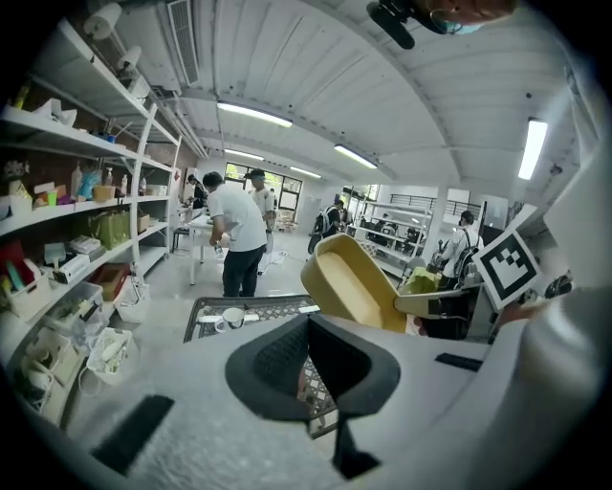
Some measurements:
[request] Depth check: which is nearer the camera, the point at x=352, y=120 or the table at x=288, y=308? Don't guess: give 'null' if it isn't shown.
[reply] the table at x=288, y=308
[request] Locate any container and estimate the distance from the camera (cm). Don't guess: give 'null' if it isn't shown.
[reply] x=348, y=285, 22 cm
